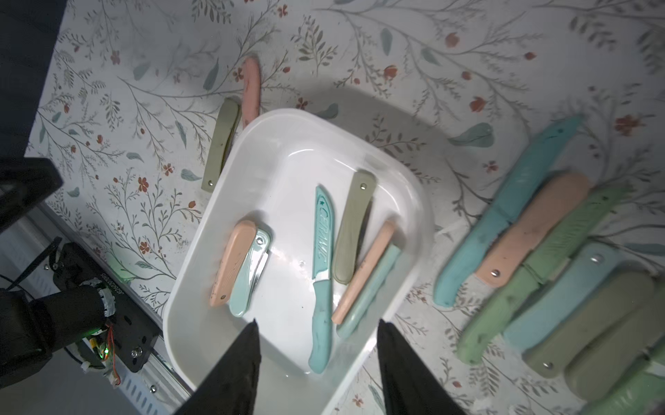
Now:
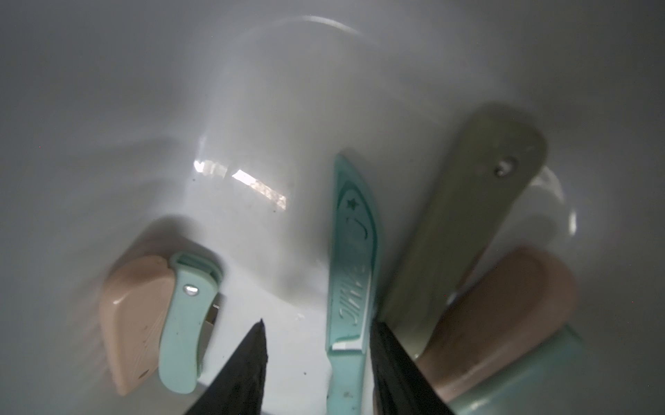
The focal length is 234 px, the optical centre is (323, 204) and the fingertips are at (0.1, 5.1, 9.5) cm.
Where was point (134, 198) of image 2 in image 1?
[248, 197]
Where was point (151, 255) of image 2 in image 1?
[250, 220]
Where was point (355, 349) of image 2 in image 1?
[325, 279]
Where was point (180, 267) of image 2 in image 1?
[259, 229]
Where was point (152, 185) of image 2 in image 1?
[255, 194]
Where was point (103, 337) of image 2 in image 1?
[224, 255]
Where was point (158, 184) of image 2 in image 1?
[257, 194]
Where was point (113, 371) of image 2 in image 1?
[216, 284]
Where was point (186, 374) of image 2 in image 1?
[240, 307]
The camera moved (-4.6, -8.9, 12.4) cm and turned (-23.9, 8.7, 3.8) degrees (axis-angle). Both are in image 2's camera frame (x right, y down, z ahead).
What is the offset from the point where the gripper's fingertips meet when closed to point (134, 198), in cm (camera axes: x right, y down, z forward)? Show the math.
Same point in image 1: (248, 197)
Lens distortion: small
Without the rotation = (248, 197) rotated by (23.9, -8.7, -3.8) degrees = (191, 95)
Shift in y = 95 - 198 = -103 px
Pixels from centre = 95 - 204 = -109 px
Depth = (focal length · move down - pixels from centre · move ahead) / shift = (234 · (-8.9) - (-109) · 12.4) / (-103) = (-2082.6 - (-1351.6)) / (-103) = -731 / (-103) = 7.1 cm
Right of the camera = (x - centre x) · depth / focal length = (134 - 323) · 7.1 / 234 = -5.7 cm
Down from the camera = (y - centre y) · depth / focal length = (198 - 204) · 7.1 / 234 = -0.2 cm
Offset = (right, down, depth) - fingertips = (-5.7, -0.2, 7.1) - (0.1, 5.1, 9.5) = (-5.8, -5.3, -2.4) cm
Between the fingers? no
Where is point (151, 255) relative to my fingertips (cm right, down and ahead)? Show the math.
Same point in image 1: (250, 220)
Lens distortion: small
Without the rotation = (250, 220) rotated by (23.9, -8.7, -3.8) degrees = (200, 123)
Shift in y = 123 - 255 = -132 px
Pixels from centre = 123 - 204 = -81 px
Depth = (focal length · move down - pixels from centre · move ahead) / shift = (234 · (-8.9) - (-81) · 12.4) / (-132) = (-2082.6 - (-1004.4)) / (-132) = -1078.2 / (-132) = 8.2 cm
Right of the camera = (x - centre x) · depth / focal length = (151 - 323) · 8.2 / 234 = -6.0 cm
Down from the camera = (y - centre y) · depth / focal length = (255 - 204) · 8.2 / 234 = 1.8 cm
Offset = (right, down, depth) - fingertips = (-6.0, 1.8, 8.2) - (0.1, 5.1, 9.5) = (-6.1, -3.3, -1.3) cm
Between the fingers? no
